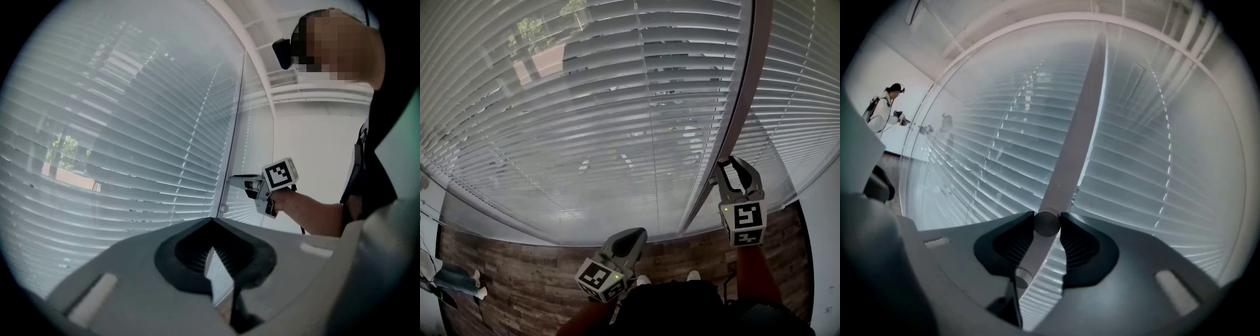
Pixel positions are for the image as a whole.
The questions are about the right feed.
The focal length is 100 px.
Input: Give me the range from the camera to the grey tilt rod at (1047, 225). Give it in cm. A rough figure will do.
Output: 10 cm
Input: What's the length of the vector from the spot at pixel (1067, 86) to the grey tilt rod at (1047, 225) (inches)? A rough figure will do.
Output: 11 in
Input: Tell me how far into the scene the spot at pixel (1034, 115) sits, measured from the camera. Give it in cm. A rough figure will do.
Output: 20 cm
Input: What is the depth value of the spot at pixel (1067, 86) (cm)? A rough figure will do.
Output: 20 cm
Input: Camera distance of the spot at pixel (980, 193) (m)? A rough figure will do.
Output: 0.19 m
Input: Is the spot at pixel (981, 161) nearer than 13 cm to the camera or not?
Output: nope
